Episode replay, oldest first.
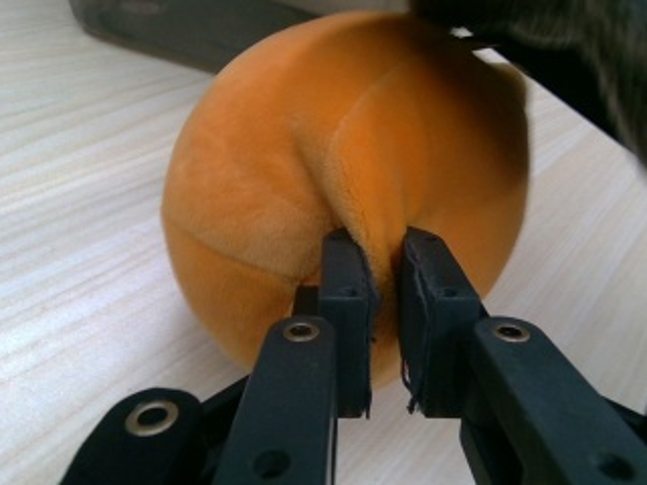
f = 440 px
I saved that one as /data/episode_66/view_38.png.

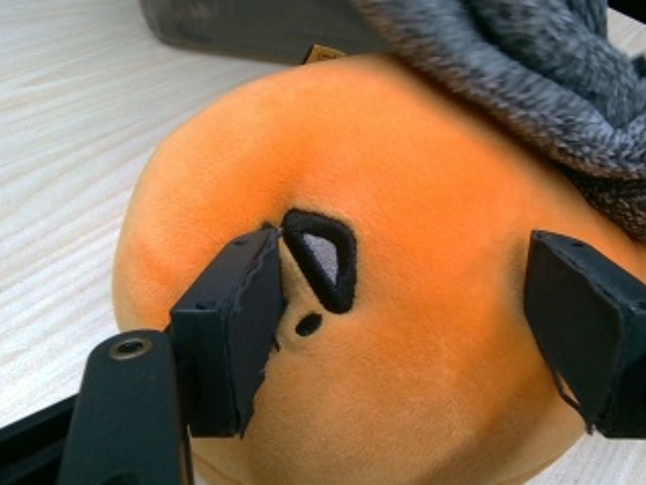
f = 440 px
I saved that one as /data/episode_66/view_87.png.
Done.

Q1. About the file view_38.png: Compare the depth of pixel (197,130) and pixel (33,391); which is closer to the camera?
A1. It looks like pixel (197,130) is nearer.

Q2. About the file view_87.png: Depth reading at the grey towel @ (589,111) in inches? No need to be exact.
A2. Around 4 in.

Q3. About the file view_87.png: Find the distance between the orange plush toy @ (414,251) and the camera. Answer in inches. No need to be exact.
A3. About 4 in.

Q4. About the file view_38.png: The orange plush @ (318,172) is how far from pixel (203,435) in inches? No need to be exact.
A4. Best guess: 2 in.

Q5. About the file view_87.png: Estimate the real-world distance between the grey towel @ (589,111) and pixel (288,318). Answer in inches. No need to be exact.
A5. 4 in or so.

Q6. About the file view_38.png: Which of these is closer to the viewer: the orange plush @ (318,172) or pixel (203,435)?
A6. Closer: pixel (203,435)

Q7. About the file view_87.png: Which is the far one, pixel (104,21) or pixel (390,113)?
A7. Pixel (104,21), I'd say.

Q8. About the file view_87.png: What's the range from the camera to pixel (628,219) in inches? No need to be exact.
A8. Roughly 4 in from the viewpoint.

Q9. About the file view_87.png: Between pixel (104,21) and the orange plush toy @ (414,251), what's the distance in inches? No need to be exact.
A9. Somewhere around 10 in.

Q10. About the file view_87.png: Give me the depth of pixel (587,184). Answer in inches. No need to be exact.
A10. Looks like 4 in.

